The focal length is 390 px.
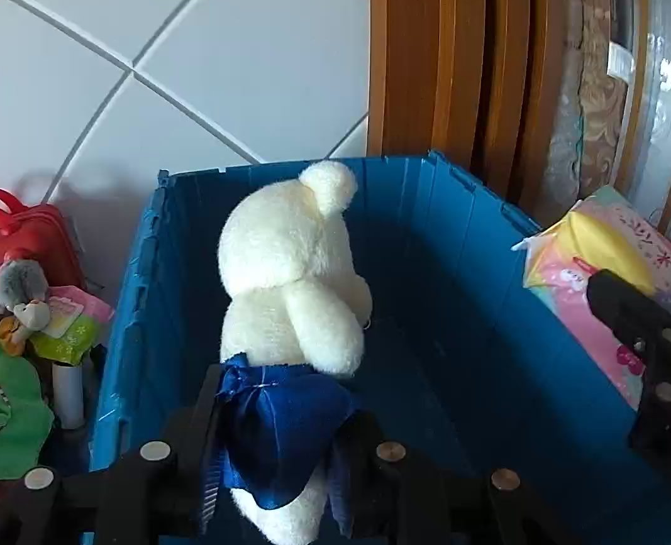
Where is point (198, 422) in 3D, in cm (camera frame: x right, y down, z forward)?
(-3.1, 3.6, 8.2)

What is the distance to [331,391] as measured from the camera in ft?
0.316

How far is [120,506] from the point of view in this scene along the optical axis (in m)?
0.051

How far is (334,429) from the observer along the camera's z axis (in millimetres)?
91

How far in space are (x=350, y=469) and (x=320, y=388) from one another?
24mm

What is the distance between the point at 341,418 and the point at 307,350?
0.082 feet

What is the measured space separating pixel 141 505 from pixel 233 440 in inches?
1.50

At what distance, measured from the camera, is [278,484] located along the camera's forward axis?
8.2 centimetres

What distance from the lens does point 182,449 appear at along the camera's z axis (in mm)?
74

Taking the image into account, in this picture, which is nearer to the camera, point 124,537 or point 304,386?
point 124,537

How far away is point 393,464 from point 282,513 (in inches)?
1.63

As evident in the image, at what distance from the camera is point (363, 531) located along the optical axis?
0.067 m

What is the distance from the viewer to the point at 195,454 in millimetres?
73

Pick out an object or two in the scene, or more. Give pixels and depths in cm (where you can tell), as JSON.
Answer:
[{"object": "shiny blue satin skirt", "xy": [283, 427], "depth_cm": 8.4}, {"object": "ribbed blue plastic crate", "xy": [446, 258]}, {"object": "fluffy cream plush bear", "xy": [292, 289]}]

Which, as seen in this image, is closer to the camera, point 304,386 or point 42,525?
point 42,525

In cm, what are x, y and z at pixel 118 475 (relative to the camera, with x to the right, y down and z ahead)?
(-4.0, 4.0, 5.9)

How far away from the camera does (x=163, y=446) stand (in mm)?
71
